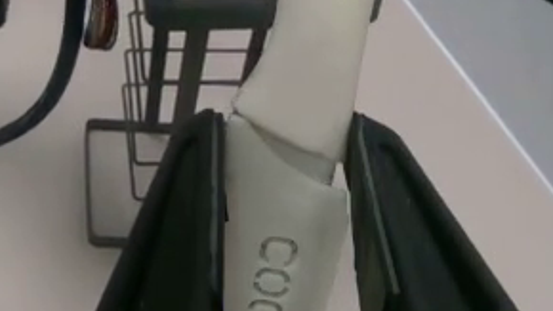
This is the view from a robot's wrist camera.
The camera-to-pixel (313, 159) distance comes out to 4.6 inches.
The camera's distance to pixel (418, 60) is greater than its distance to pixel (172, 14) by 17.7 inches.
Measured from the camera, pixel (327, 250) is 4.8 inches away.
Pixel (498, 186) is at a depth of 25.3 inches.
